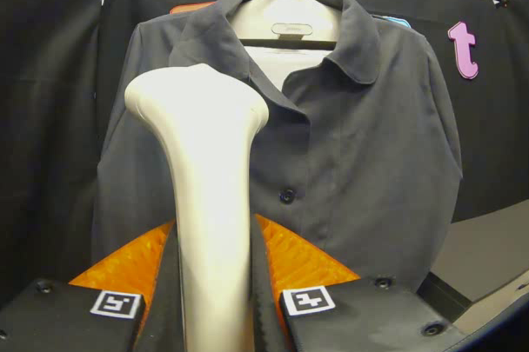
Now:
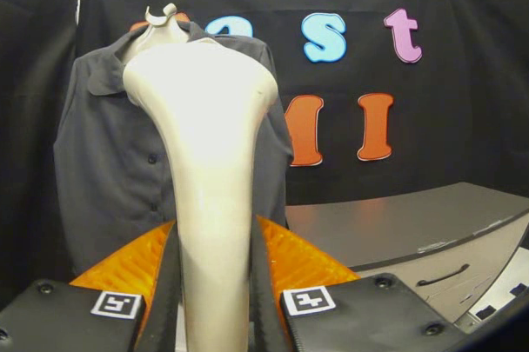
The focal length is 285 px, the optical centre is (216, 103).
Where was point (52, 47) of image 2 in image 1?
[73, 24]
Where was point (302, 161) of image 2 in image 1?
hidden
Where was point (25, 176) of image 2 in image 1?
[25, 183]
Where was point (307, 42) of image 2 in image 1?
hidden
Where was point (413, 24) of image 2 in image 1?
[472, 39]
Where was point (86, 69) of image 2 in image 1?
[158, 40]
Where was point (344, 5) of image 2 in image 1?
[411, 11]
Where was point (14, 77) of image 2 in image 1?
[22, 55]
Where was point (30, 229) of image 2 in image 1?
[29, 249]
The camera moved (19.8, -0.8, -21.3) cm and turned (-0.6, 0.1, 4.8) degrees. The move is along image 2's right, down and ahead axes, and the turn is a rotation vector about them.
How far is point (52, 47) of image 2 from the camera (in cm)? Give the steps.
Match in image 1: (73, 24)
Lens distortion: too large to triangulate
Depth by eye ≈ 121.4 cm
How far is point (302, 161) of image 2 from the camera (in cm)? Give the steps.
Match in image 1: hidden, so can't triangulate
Depth by eye ≈ 117.8 cm
